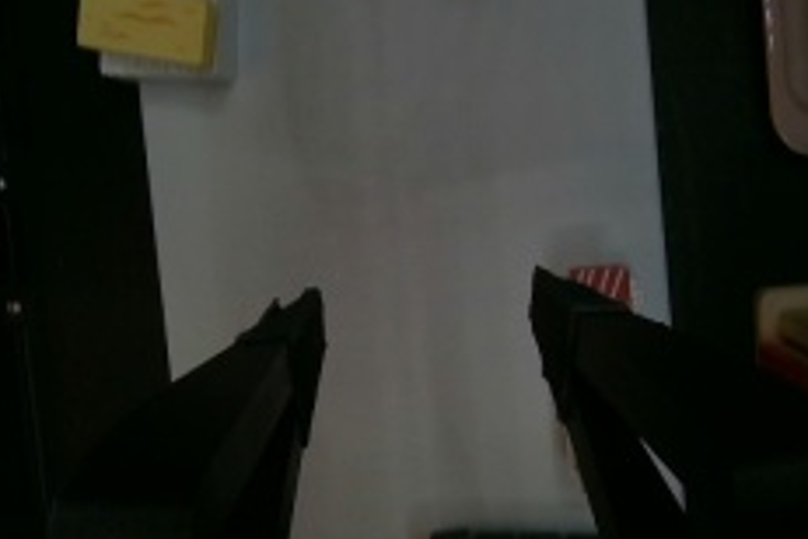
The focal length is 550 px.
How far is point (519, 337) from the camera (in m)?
0.281
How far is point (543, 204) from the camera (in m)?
0.277
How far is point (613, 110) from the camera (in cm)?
27.0
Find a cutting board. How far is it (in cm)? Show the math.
Position in the image: (390, 110)
Endpoints: (154, 240), (659, 198)
Span in pixels = sqrt((659 - 154)**2 + (240 - 198)**2) = 507 px
True span ~ 27.3 cm
Depth = focal length * true span / span in pixels = 550 * 27.3 / 507 = 29.6 cm
